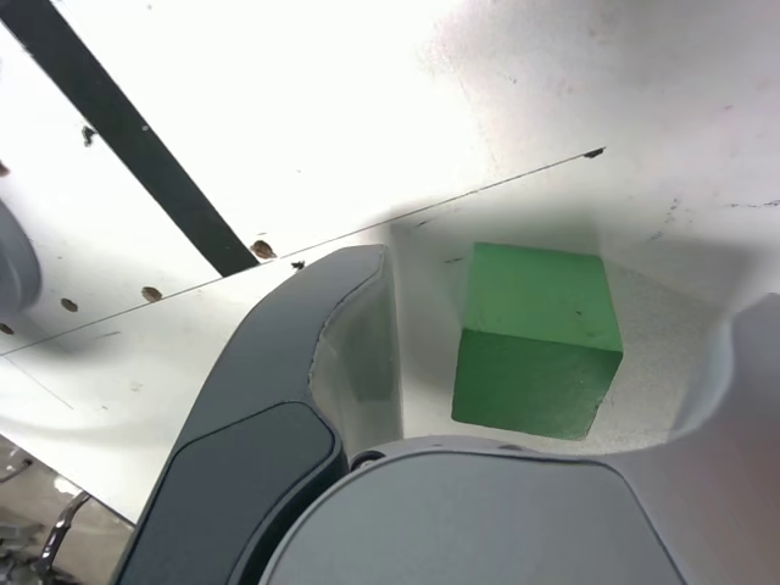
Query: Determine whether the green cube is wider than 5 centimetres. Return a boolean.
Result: False
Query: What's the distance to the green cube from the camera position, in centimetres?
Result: 11.1
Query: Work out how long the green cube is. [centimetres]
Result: 5.3
